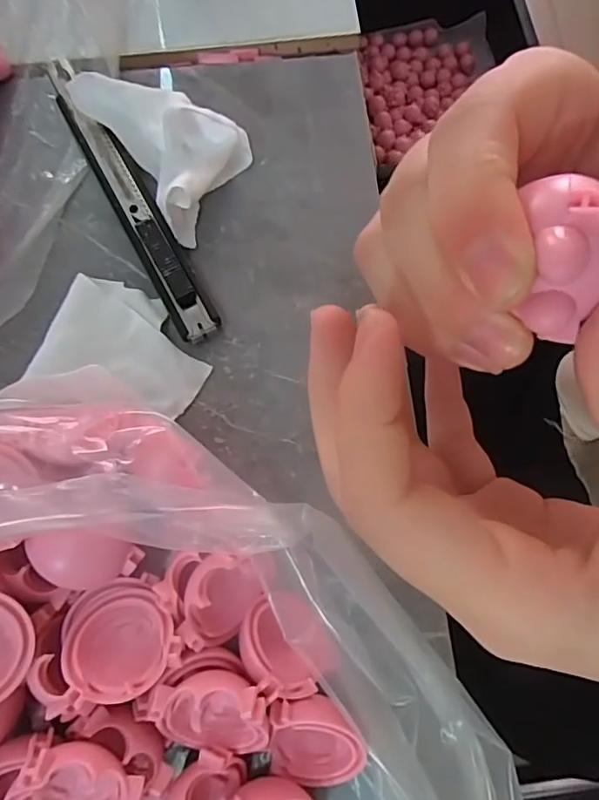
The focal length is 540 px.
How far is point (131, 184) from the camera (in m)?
0.199
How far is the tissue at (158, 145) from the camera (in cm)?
20.5
